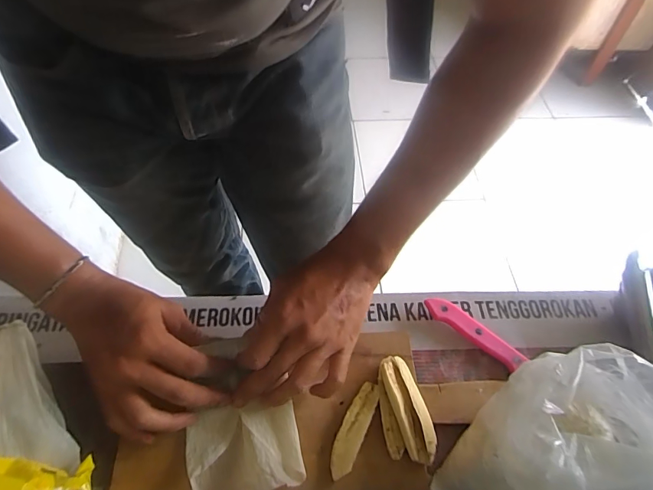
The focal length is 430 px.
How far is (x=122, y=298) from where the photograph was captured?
363 mm

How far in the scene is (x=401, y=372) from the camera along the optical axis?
38.9cm

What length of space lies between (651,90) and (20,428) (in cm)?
230.4

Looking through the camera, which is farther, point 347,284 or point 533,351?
point 533,351

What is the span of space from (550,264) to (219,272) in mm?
1852

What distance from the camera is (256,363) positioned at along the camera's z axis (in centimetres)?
35.4

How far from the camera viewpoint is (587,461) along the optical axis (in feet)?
0.896

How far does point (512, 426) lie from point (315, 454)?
0.159 meters

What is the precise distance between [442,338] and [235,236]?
439mm

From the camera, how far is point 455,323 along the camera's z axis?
16.82 inches

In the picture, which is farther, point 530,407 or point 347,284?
point 347,284

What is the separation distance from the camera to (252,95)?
1.401ft

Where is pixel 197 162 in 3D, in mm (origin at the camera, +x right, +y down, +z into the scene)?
(-164, -105, 545)

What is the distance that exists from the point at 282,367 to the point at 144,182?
28.7cm

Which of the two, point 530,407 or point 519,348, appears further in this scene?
point 519,348

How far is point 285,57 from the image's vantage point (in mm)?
415

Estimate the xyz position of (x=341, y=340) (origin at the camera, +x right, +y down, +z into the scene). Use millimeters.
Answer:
(13, 82, 371)

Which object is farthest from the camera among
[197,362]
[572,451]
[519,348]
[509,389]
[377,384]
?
[519,348]

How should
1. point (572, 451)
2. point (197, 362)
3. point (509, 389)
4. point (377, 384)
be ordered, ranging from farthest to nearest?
point (377, 384) > point (197, 362) > point (509, 389) > point (572, 451)

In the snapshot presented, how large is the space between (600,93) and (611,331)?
207.9 cm

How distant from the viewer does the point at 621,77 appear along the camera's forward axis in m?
1.985

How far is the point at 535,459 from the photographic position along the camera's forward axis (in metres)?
0.272

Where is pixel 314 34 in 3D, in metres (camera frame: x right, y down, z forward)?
(-0.012, -0.208, 0.424)
